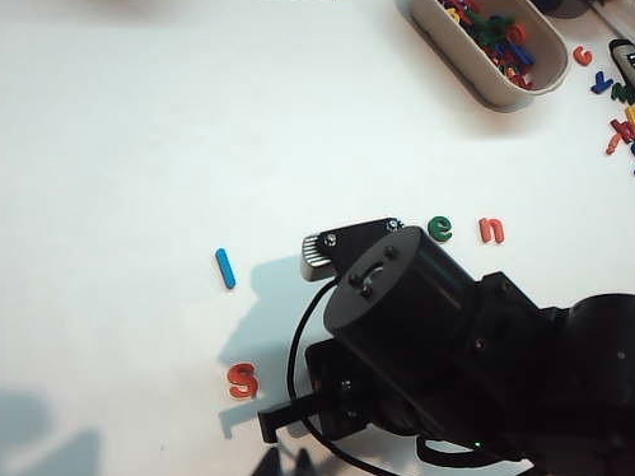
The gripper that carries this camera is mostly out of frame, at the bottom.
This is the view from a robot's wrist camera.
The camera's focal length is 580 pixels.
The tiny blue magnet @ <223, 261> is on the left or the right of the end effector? left
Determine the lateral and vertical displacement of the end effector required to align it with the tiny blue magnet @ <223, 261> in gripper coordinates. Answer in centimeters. left 8cm, then down 15cm
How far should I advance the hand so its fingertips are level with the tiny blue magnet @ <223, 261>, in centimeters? approximately 31cm
